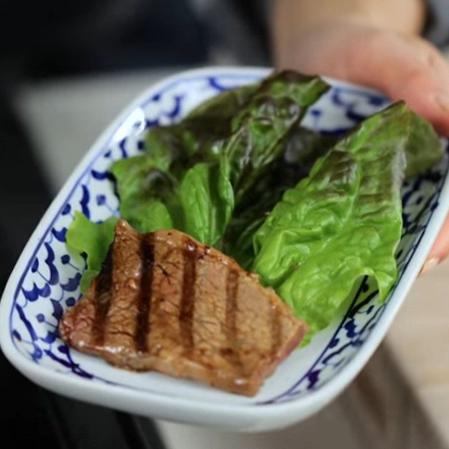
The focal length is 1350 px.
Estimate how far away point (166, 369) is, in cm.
49.5
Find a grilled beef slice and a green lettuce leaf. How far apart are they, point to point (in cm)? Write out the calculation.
Grilled beef slice: at (182, 312), depth ≈ 51.2 cm
Green lettuce leaf: at (343, 218), depth ≈ 56.1 cm
Gap across the image ≈ 7.5 cm
Depth gap = 56.1 - 51.2 = 4.9 cm
Straight-line distance = √(gap across the image² + depth gap²) = √(7.5² + 4.9²) = 9.0 cm
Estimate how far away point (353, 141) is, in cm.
59.4
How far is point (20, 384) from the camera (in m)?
0.56
